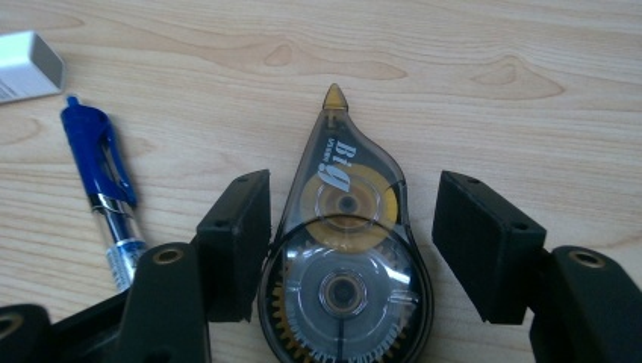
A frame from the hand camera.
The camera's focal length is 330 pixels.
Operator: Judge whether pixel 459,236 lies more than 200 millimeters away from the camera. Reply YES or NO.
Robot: NO
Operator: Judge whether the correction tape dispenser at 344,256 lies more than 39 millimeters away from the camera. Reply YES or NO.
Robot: YES
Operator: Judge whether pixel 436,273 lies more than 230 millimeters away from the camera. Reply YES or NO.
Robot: NO
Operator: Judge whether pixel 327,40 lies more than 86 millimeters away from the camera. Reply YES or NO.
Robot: YES
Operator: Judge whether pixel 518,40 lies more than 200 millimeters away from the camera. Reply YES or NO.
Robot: NO
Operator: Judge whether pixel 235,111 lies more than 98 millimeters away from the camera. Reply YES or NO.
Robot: YES
